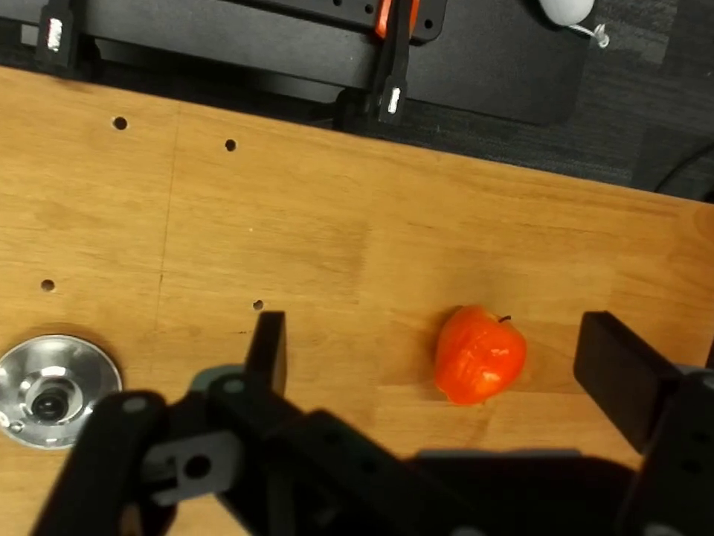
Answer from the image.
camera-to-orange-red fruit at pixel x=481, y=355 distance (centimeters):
45.7
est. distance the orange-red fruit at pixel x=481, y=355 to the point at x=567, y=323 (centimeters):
14.6
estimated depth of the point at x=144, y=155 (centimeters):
40.1
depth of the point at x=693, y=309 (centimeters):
60.2
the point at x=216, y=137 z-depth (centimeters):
41.3
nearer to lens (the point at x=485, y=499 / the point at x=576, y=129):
point at x=485, y=499
